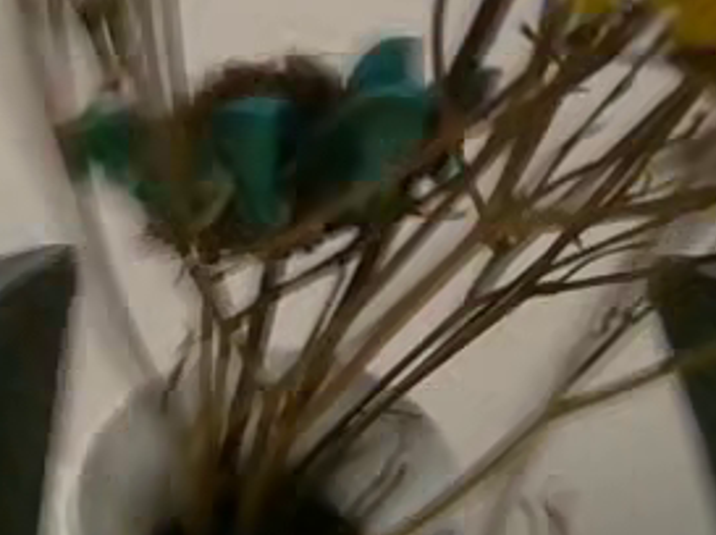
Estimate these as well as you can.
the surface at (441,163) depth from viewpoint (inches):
5
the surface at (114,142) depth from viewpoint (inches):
5
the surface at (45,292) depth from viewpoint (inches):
4
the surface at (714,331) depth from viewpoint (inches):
4
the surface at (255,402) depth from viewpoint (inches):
5
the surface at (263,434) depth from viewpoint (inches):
6
